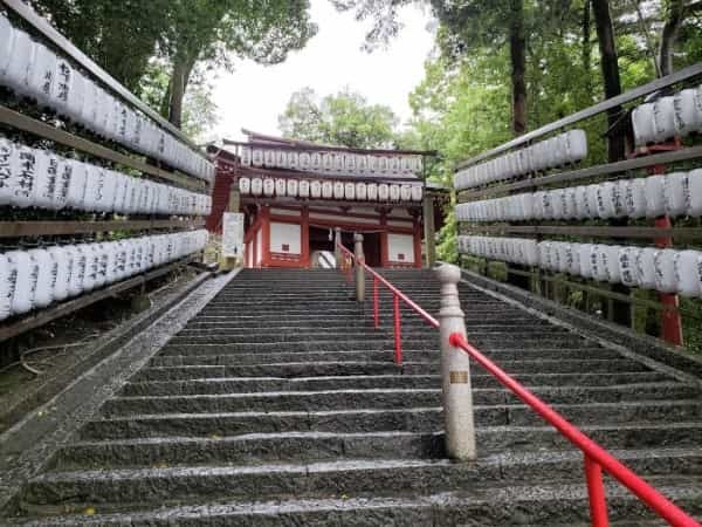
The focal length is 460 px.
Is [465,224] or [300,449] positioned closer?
[300,449]

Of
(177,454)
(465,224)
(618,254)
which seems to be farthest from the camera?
(465,224)

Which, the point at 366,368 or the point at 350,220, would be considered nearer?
the point at 366,368

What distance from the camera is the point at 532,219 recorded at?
306 inches

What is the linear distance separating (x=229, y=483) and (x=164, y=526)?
1.57ft

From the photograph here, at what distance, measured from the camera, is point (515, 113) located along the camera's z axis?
1080 centimetres

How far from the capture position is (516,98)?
1086 cm

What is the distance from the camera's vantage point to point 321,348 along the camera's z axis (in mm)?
5434

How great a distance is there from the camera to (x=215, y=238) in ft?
86.6

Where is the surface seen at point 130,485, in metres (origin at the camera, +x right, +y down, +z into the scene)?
(-1.37, 1.37, 2.82)

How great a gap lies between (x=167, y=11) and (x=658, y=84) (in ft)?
21.3

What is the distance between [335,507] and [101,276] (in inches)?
156

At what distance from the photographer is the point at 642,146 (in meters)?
5.97

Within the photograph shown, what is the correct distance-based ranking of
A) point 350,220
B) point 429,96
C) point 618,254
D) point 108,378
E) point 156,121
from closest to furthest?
point 108,378 → point 618,254 → point 156,121 → point 350,220 → point 429,96

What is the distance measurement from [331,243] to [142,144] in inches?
547

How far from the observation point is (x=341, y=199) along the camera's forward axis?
17391 millimetres

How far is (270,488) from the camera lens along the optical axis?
290 centimetres

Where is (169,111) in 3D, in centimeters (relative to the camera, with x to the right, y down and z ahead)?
(-440, -367, 1102)

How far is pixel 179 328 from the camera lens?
239 inches

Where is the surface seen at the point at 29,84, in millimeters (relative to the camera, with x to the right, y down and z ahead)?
(-2779, -1544, 3941)

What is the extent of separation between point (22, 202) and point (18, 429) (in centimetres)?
187

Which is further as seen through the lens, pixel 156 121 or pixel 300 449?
pixel 156 121

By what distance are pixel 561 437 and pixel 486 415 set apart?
0.57 meters
